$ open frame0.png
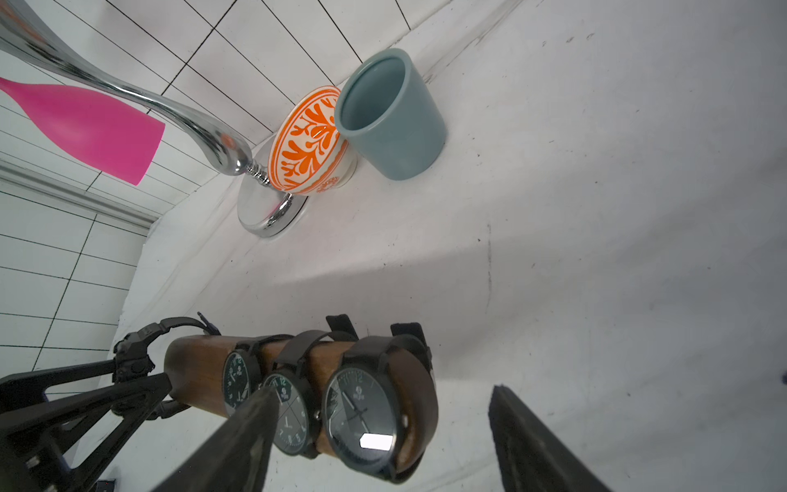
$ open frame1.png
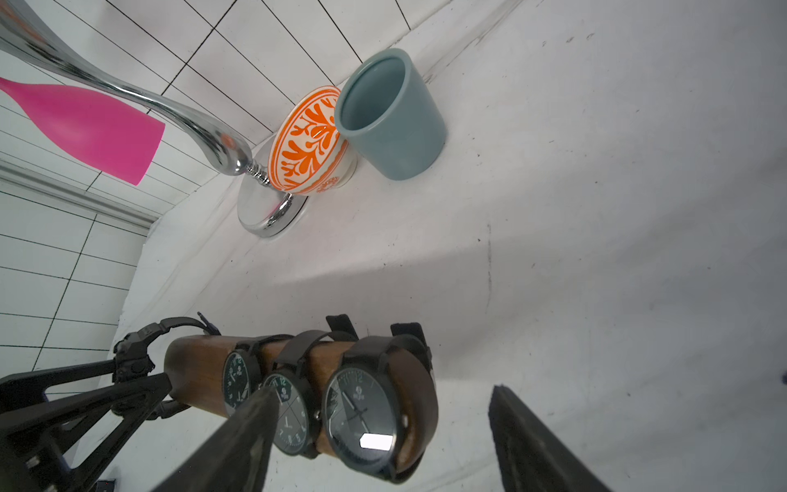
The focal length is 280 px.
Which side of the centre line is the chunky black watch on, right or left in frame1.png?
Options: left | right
left
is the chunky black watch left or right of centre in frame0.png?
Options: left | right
left
